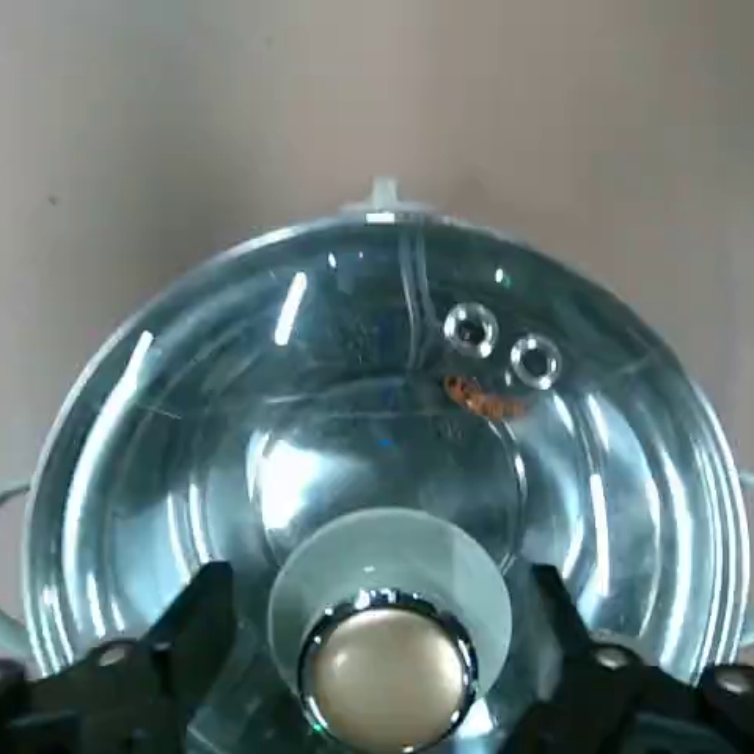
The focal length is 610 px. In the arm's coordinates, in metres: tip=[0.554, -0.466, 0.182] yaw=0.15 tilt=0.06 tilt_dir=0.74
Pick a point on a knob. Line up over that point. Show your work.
Knob: pixel (390, 676)
Going straight down, the gripper lands at: (383, 583)
Error right in the picture ≈ 0.001 m
Error up in the picture ≈ -0.019 m
Picture right, in the arm's axes = (cos(yaw), sin(yaw)) = (cos(0.15), sin(0.15)) = (0.989, 0.149)
Picture up, in the arm's axes = (-sin(yaw), cos(yaw)) = (-0.149, 0.989)
Move = error right × picture right + error up × picture up = 0.001 × (0.989, 0.149) + (-0.019) × (-0.149, 0.989) = (0.004, -0.019) m
New position = tip + move = (0.554, -0.466) + (0.004, -0.019) = (0.558, -0.485) m
Length of the move = √(0.004² + (-0.019)²) = 0.019 m
Lined up before the move (within 0.02 m)? 0.019 < 0.02, so yes
